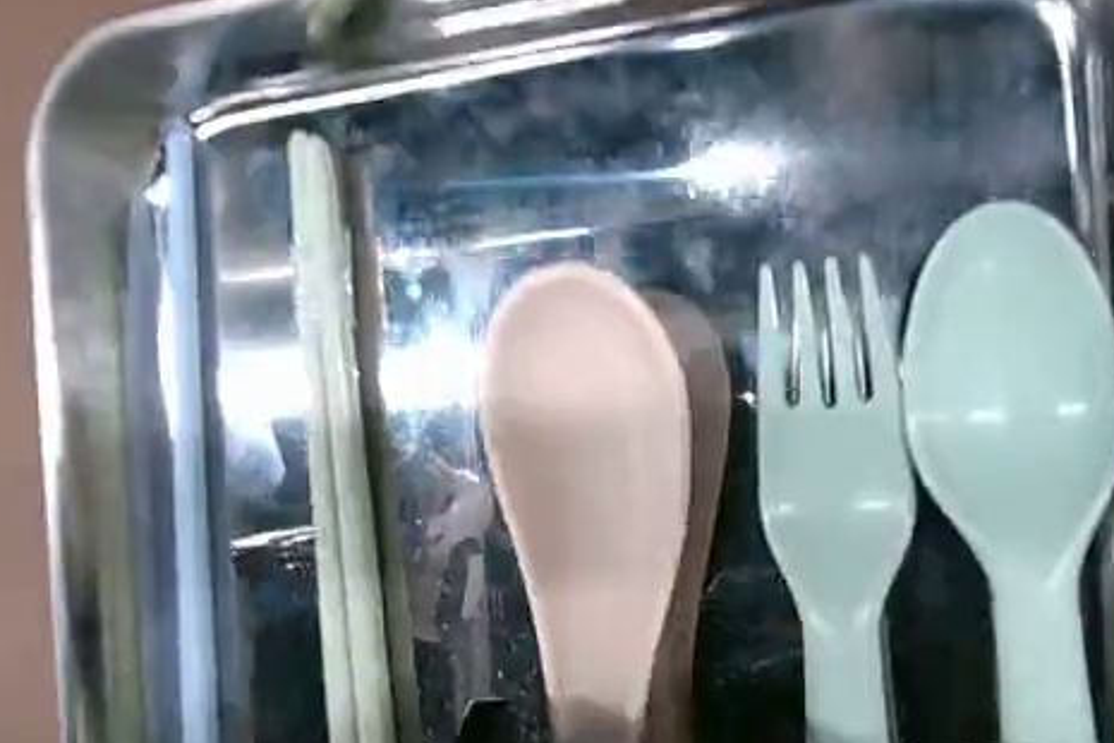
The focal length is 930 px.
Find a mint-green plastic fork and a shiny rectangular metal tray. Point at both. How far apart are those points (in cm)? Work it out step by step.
Mint-green plastic fork: at (834, 470), depth: about 15.1 cm
Shiny rectangular metal tray: at (813, 61), depth: about 15.6 cm
Gap in the image plane: about 6.9 cm
Depth gap = 15.6 - 15.1 = 0.5 cm
Distance = sqrt(gap in the image plane^2 + depth gap^2) = sqrt(6.9^2 + 0.5^2) = 6.9 cm
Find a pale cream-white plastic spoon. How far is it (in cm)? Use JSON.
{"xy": [585, 399], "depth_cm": 13.6}
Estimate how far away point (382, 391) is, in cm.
18.3
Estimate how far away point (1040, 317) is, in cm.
13.9
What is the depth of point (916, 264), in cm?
15.1
